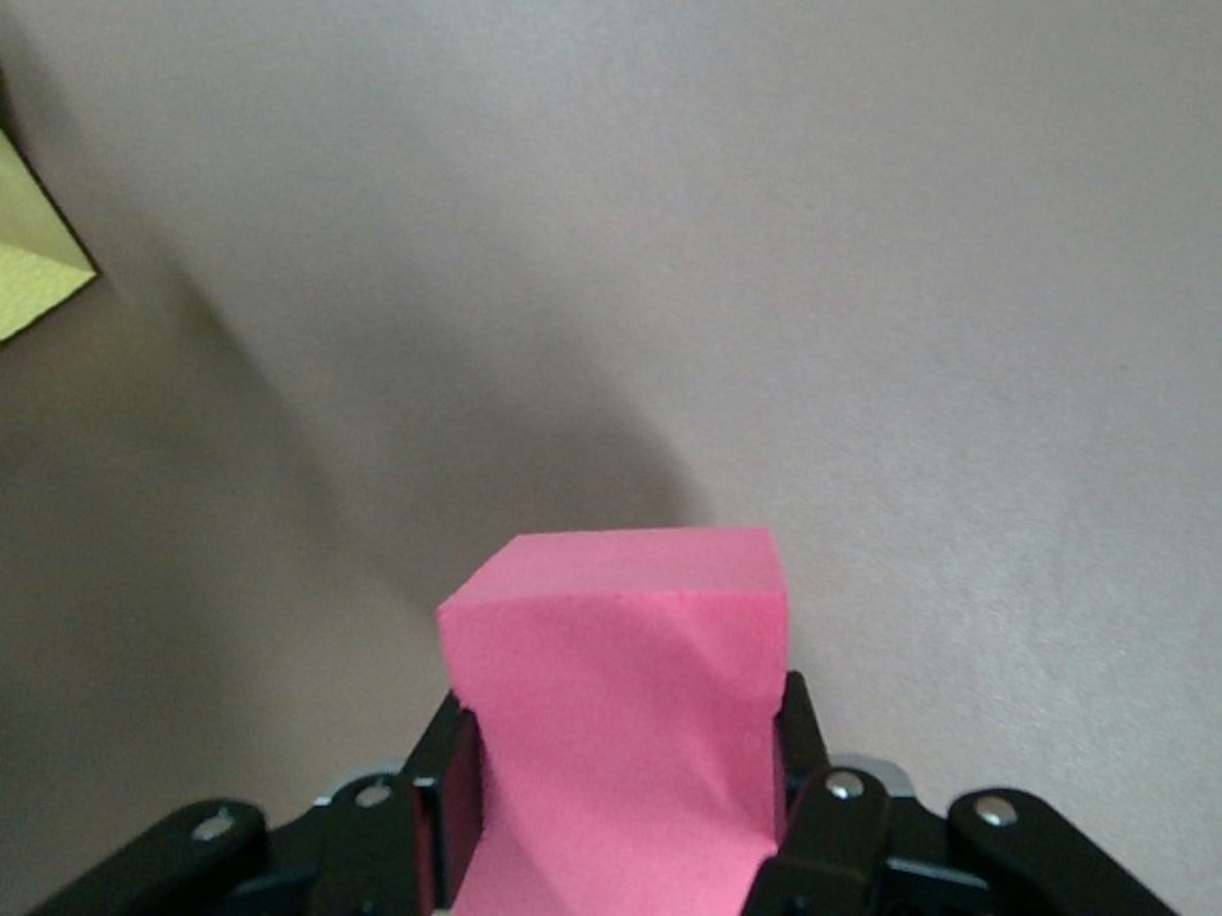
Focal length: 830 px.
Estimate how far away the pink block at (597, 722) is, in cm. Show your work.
Actual size: about 5.0 cm
Edge pixels: (479, 722), (772, 722)
Size in pixels = 772 - 479 = 293 px
Depth = focal length * actual size / size in pixels = 830 * 5.0 / 293 = 14.2 cm
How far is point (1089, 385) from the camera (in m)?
0.239
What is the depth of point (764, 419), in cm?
24.1
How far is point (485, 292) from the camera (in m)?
0.244
